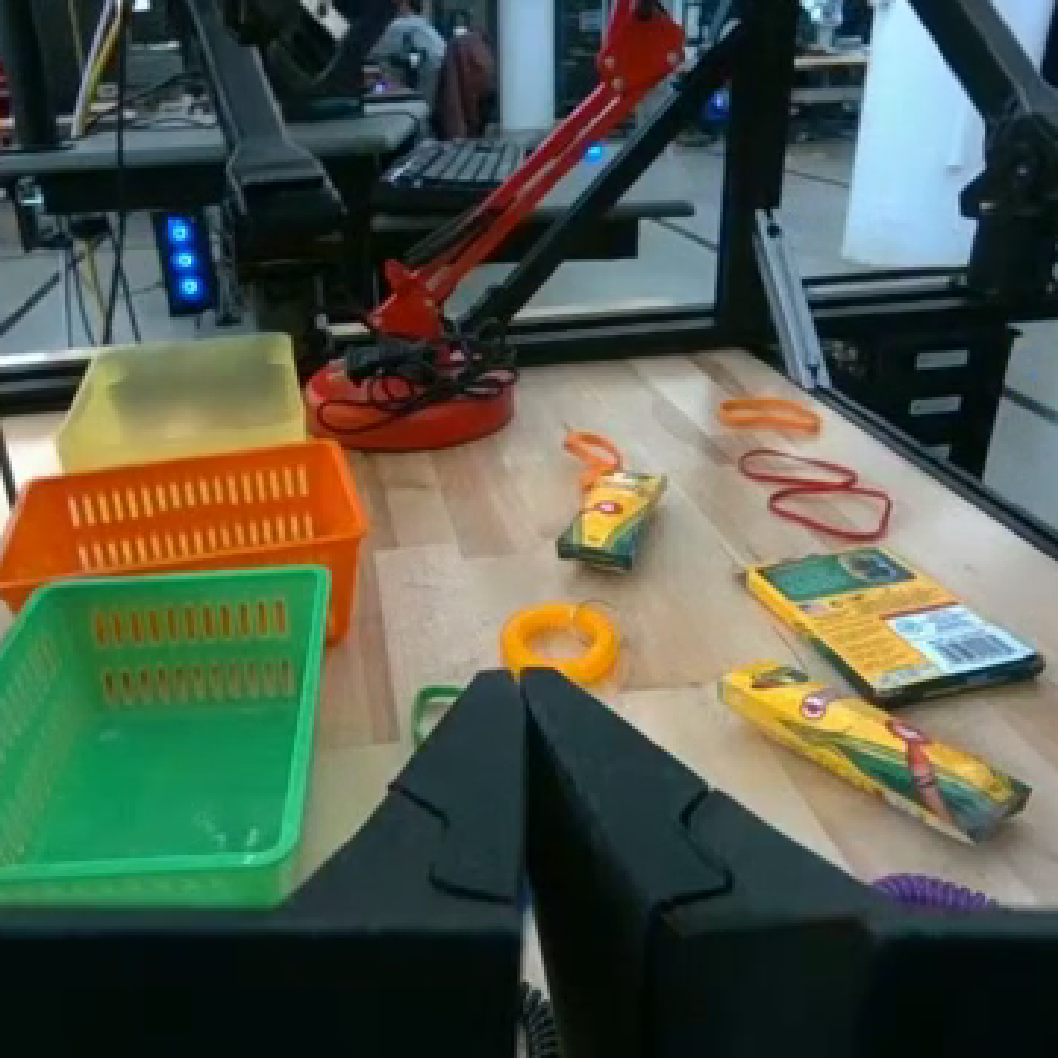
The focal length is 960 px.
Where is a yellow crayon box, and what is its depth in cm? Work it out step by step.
Location: (927, 777)
Endpoints: (852, 783), (886, 715)
Apparent size = sqrt((886 - 852)**2 + (783 - 715)**2) = 76 px
Real size ~ 2.5 cm
Depth = focal length * real size / apparent size = 960 * 2.5 / 76 = 31.6 cm
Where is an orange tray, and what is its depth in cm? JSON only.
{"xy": [245, 509], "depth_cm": 47.8}
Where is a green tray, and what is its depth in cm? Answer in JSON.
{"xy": [110, 783], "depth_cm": 34.5}
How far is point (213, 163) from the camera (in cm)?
106.2
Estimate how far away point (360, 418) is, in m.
0.599
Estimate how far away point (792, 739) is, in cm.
32.9
